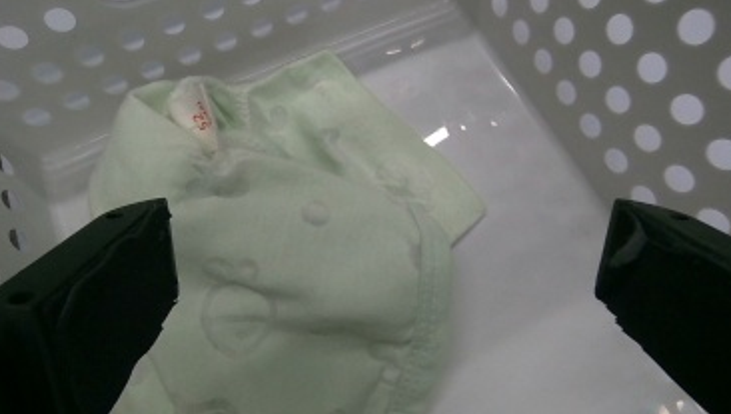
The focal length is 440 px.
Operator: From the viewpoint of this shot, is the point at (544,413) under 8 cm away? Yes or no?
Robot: no
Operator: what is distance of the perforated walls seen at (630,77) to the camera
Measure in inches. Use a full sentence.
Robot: The range from the camera to the perforated walls seen at (630,77) is 5.2 in.
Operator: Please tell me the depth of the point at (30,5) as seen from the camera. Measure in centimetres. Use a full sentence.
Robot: The point at (30,5) has a depth from the camera of 12.2 cm.
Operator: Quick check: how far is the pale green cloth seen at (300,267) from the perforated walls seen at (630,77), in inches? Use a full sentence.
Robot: The real-world distance between the pale green cloth seen at (300,267) and the perforated walls seen at (630,77) is approximately 4.6 in.
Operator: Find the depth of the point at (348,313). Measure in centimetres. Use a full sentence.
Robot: The point at (348,313) has a depth from the camera of 13.6 cm.
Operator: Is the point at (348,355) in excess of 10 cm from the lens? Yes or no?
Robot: yes
